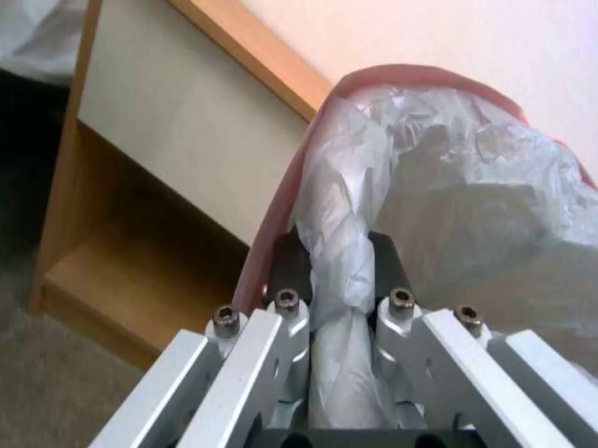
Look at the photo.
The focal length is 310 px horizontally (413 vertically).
<question>Can you estimate how far the point at (x=554, y=371) is from the point at (x=33, y=372)? Use centimetres.</question>
<answer>The distance is about 61.3 cm.</answer>
<question>Tell me the distance between the camera and the point at (x=48, y=342). Use centimetres.</question>
<answer>Its depth is about 48.2 cm.</answer>
<question>When you look at this photo, can you tell me which of the two, the point at (x=40, y=274) or the point at (x=275, y=373), is positioned farther away from the camera that took it?</question>
<answer>Looks like the point at (x=40, y=274).</answer>
<question>Does the camera see the point at (x=554, y=371) at a greater distance than the point at (x=562, y=82)? (Y/N)</question>
<answer>N</answer>
<question>How far is it from the point at (x=204, y=51) over to the point at (x=48, y=342)? Use centimetres.</question>
<answer>It comes to 44.0 cm.</answer>
<question>The point at (x=33, y=372) vs the point at (x=204, y=51): is the first one nearer the camera? (Y/N)</question>
<answer>N</answer>
